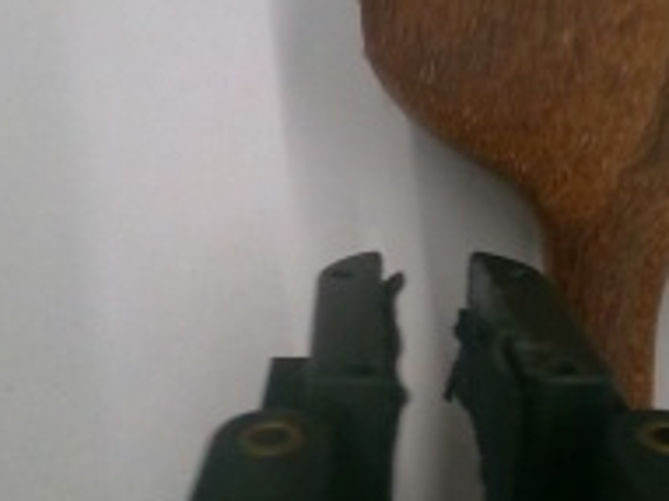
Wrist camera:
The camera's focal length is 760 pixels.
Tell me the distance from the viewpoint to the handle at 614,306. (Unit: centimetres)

Its depth is about 11 cm.

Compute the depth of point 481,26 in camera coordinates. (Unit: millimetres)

It's about 107 mm away.

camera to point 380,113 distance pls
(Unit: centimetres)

It's about 14 cm away.

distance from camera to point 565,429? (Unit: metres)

0.07 m, roughly.

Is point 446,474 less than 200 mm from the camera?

Yes.

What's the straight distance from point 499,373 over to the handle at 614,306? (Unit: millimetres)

Looks like 34 mm.

